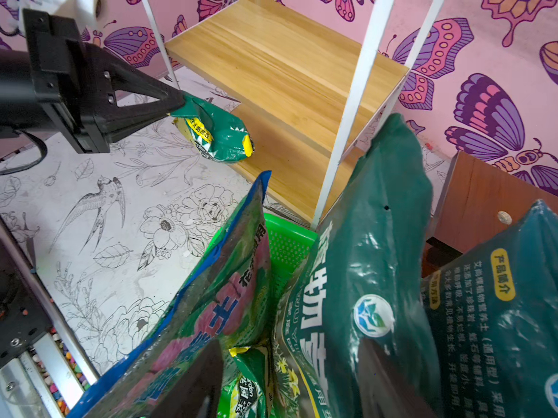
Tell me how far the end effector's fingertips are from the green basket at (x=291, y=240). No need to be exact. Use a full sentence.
The straight-line distance between the gripper tips and the green basket at (x=291, y=240) is 28 centimetres.

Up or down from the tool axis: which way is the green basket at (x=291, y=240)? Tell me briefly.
Go down.

